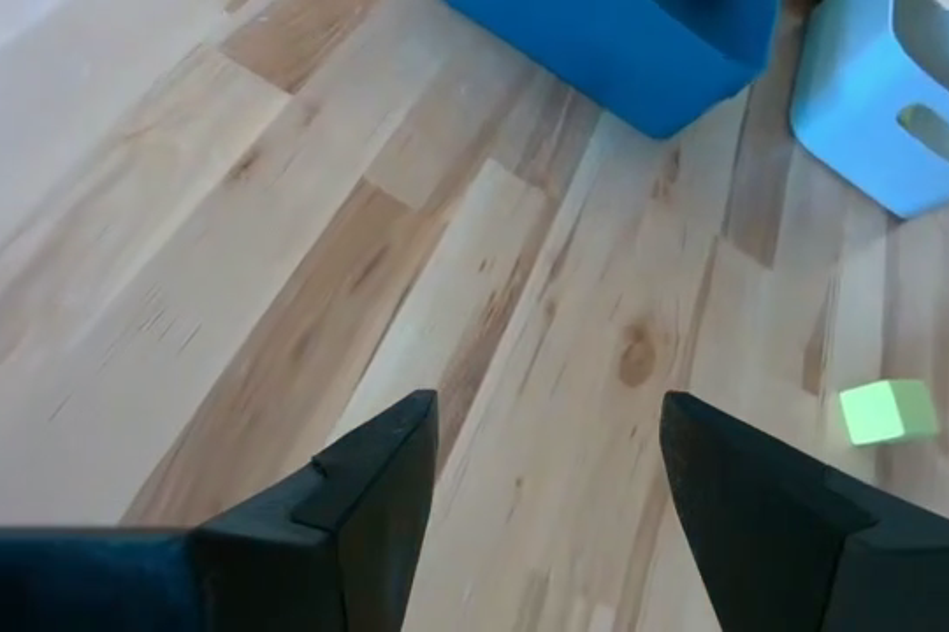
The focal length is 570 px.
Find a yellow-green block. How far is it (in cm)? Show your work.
Pixel: (888, 406)
Opposite edges: (884, 382), (893, 441)
Size in pixels = √((893 − 884)² + (441 − 382)²) = 60 px
Physical size ≈ 3.0 cm
Distance from the camera = focal length × physical size / size in pixels = 570 × 3.0 / 60 = 28.5 cm
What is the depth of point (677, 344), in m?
0.286
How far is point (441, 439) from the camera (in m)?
0.223
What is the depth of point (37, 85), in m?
0.213
